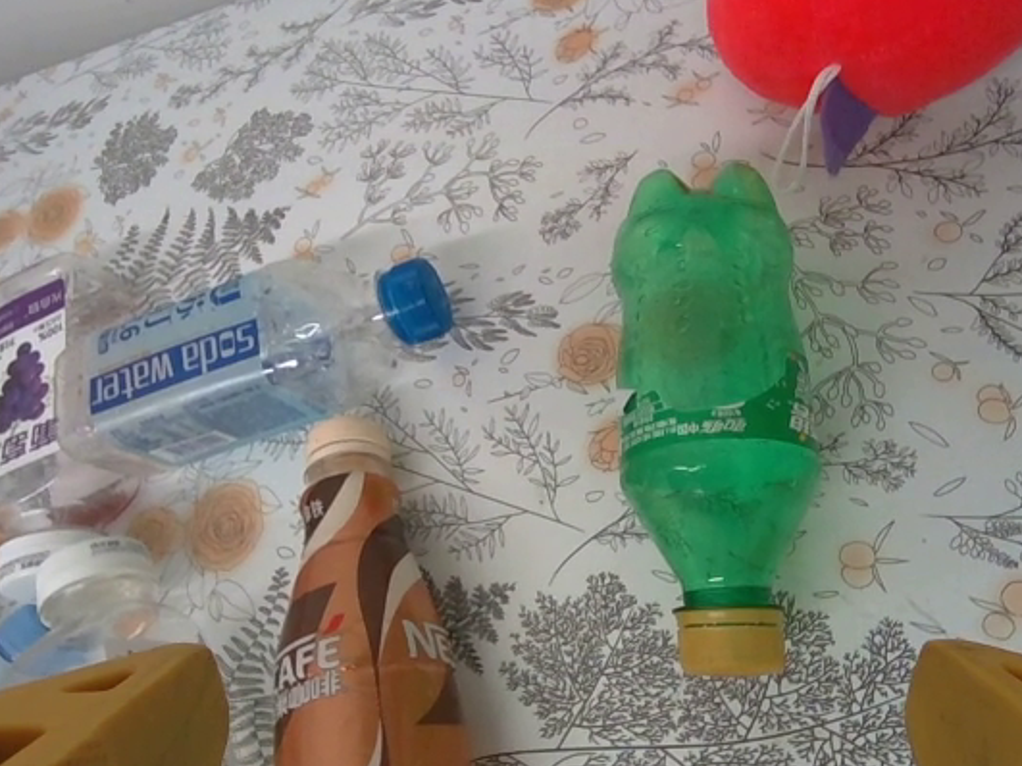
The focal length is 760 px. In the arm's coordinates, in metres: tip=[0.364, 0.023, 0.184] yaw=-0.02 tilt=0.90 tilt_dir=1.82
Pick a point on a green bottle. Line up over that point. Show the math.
Green bottle: pixel (720, 468)
Going straight down, the gripper lands at: (734, 706)
Error right in the image ~ 0.009 m
Error up in the image ~ 0.061 m
Image right, in the arm's axes = (cos(yaw), sin(yaw)) = (cos(-0.02), sin(-0.02)) = (1.000, -0.020)
Image up, in the arm's axes = (-sin(yaw), cos(yaw)) = (0.020, 1.000)
Move = error right * image right + error up * image up = 0.009 * (1.000, -0.020) + 0.061 * (0.020, 1.000) = (0.010, 0.061) m
Goal = tip + move = (0.364, 0.023) + (0.010, 0.061) = (0.374, 0.084) m
Distance to move = sqrt(0.010**2 + 0.061**2) = 0.062 m
Lined up before moving (within 0.02 m)? 0.062 >= 0.02, so no
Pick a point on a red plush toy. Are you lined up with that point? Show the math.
Red plush toy: pixel (899, 22)
Going straight down, the gripper lands at: (734, 706)
Error right in the image ~ 0.076 m
Error up in the image ~ 0.192 m
Image right, in the arm's axes = (cos(yaw), sin(yaw)) = (cos(-0.02), sin(-0.02)) = (1.000, -0.020)
Image up, in the arm's axes = (-sin(yaw), cos(yaw)) = (0.020, 1.000)
Move = error right * image right + error up * image up = 0.076 * (1.000, -0.020) + 0.192 * (0.020, 1.000) = (0.080, 0.190) m
Goal = tip + move = (0.364, 0.023) + (0.080, 0.190) = (0.444, 0.213) m
Distance to move = sqrt(0.080**2 + 0.190**2) = 0.206 m
Lined up (within 0.02 m)? 0.206 >= 0.02, so no
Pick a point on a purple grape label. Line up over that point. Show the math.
Purple grape label: pixel (45, 301)
Going straight down, the gripper lands at: (734, 706)
Error right in the image ~ -0.295 m
Error up in the image ~ 0.177 m
Image right, in the arm's axes = (cos(yaw), sin(yaw)) = (cos(-0.02), sin(-0.02)) = (1.000, -0.020)
Image up, in the arm's axes = (-sin(yaw), cos(yaw)) = (0.020, 1.000)
Move = error right * image right + error up * image up = -0.295 * (1.000, -0.020) + 0.177 * (0.020, 1.000) = (-0.291, 0.183) m
Goal = tip + move = (0.364, 0.023) + (-0.291, 0.183) = (0.073, 0.206) m
Distance to move = sqrt((-0.291)**2 + 0.183**2) = 0.344 m
Lined up before moving (within 0.02 m)? 0.344 >= 0.02, so no
